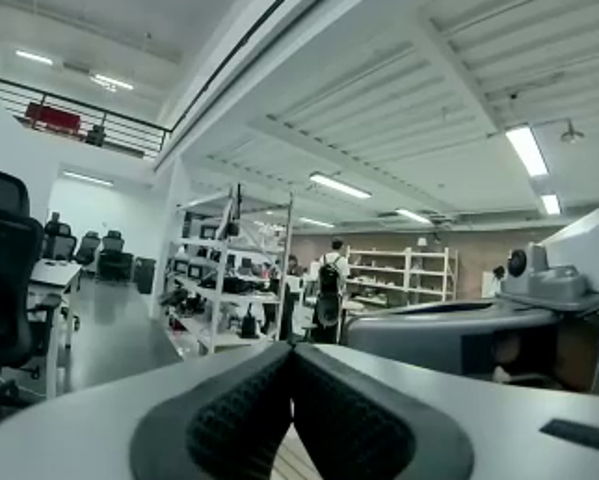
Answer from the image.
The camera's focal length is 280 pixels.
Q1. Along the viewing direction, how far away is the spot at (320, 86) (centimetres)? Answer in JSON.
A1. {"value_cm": 232.8}

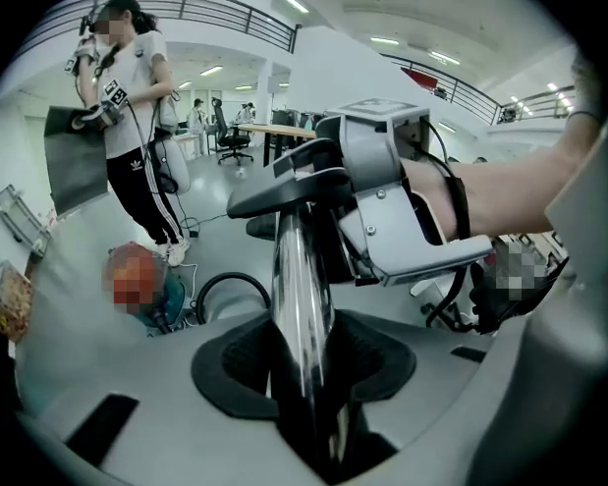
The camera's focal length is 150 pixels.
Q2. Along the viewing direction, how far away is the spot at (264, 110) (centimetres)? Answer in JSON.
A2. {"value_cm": 295.5}

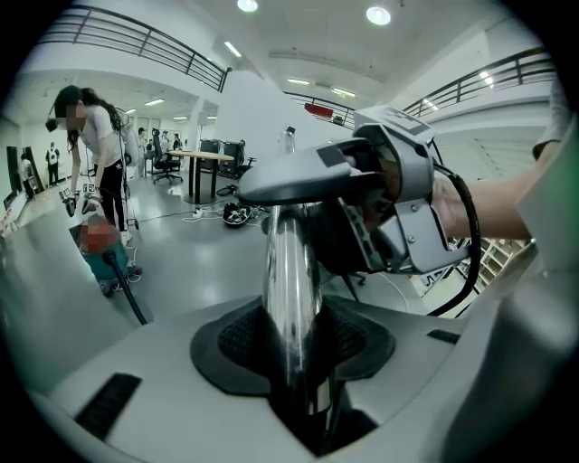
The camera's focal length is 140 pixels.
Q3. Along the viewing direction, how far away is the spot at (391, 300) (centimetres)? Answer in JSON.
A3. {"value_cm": 119.1}

